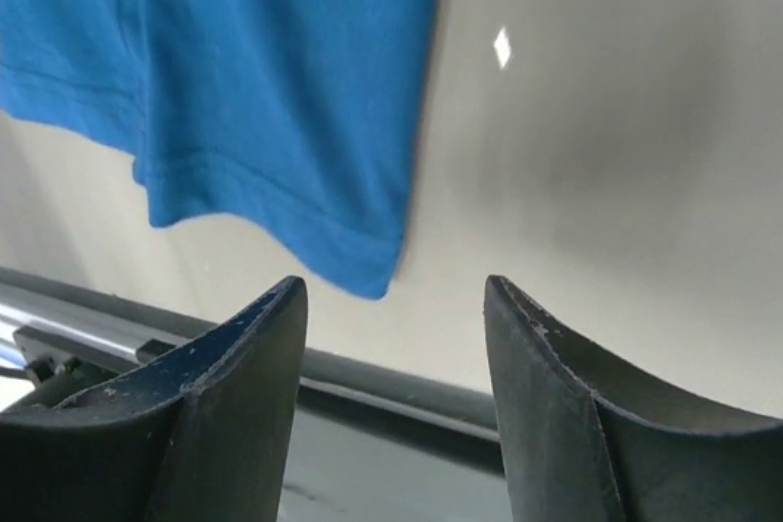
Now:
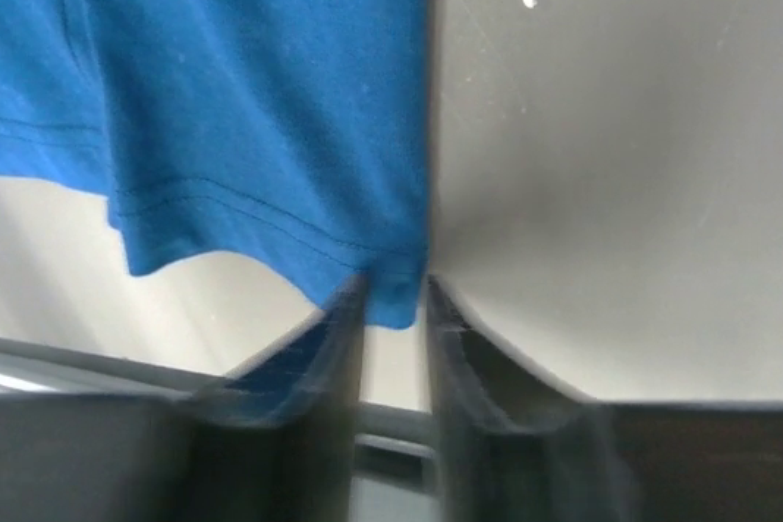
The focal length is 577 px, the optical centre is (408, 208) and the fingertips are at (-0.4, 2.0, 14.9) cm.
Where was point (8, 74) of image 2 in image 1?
[51, 35]
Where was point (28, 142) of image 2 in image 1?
[61, 96]
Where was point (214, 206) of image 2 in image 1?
[228, 176]
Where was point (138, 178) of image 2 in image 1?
[168, 146]
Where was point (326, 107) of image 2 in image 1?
[337, 113]
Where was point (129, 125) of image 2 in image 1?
[167, 101]
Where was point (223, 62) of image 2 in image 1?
[254, 62]
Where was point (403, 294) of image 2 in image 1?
[380, 271]
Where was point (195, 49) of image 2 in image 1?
[231, 46]
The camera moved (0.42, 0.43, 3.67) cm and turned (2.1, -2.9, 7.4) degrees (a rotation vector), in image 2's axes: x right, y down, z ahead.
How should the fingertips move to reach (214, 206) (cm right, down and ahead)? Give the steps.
In image 1: (228, 176)
Lens distortion: small
With the camera's turn undone = (228, 176) rotated by (-2.1, 2.9, -7.4) degrees = (258, 219)
Disparity in x = 258 - 214 = 44 px
Pixels from centre = 258 - 408 = -150 px
Depth = (focal length · move right - pixels from centre · move ahead) / disparity = (577 · 0.42 - (-150) · 3.67) / 44 = (242.34 - (-550.5)) / 44 = 792.84 / 44 = 18.0 cm
Right of the camera = (x - centre x) · depth / focal length = (214 - 408) · 18.0 / 577 = -6.1 cm
Down from the camera = (y - centre y) · depth / focal length = (206 - 208) · 18.0 / 577 = -0.1 cm
Offset = (right, down, depth) - fingertips = (-6.1, -0.1, 18.0) - (-0.4, 2.0, 14.9) = (-5.7, -2.1, 3.1) cm
Between the fingers? no
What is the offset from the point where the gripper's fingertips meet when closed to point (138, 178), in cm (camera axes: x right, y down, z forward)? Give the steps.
In image 1: (168, 146)
Lens distortion: small
With the camera's turn undone = (168, 146) rotated by (-2.1, 2.9, -7.4) degrees = (198, 197)
Disparity in x = 198 - 138 = 60 px
Pixels from centre = 198 - 408 = -210 px
Depth = (focal length · move right - pixels from centre · move ahead) / disparity = (577 · 0.42 - (-210) · 3.67) / 60 = (242.34 - (-770.7)) / 60 = 1013.04 / 60 = 16.9 cm
Right of the camera = (x - centre x) · depth / focal length = (138 - 408) · 16.9 / 577 = -7.9 cm
Down from the camera = (y - centre y) · depth / focal length = (178 - 208) · 16.9 / 577 = -0.9 cm
Offset = (right, down, depth) - fingertips = (-7.9, -0.9, 16.9) - (-0.4, 2.0, 14.9) = (-7.5, -2.9, 2.0) cm
Between the fingers? no
